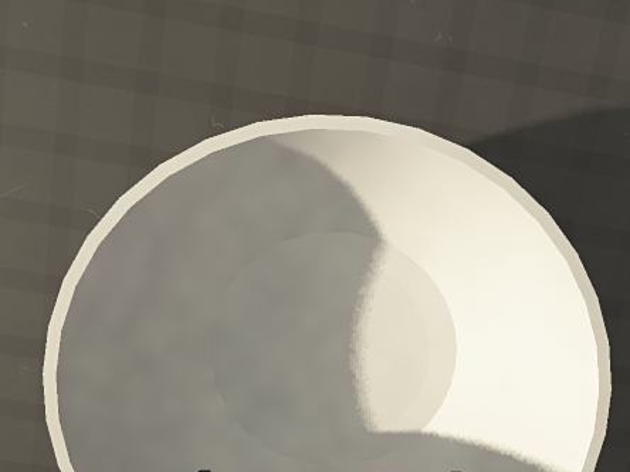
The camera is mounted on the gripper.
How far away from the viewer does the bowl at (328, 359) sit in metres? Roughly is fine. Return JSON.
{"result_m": 0.18}

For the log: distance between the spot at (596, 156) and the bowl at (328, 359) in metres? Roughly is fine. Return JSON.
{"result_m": 0.10}

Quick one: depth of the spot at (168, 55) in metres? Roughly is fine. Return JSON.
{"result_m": 0.17}

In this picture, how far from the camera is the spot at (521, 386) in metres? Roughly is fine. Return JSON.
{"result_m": 0.16}

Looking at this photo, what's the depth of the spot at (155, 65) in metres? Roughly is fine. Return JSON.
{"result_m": 0.17}

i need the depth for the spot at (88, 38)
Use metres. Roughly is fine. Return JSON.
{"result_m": 0.17}

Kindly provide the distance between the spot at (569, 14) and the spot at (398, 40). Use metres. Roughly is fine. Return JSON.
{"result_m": 0.05}

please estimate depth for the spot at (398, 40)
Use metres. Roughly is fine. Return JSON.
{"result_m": 0.16}

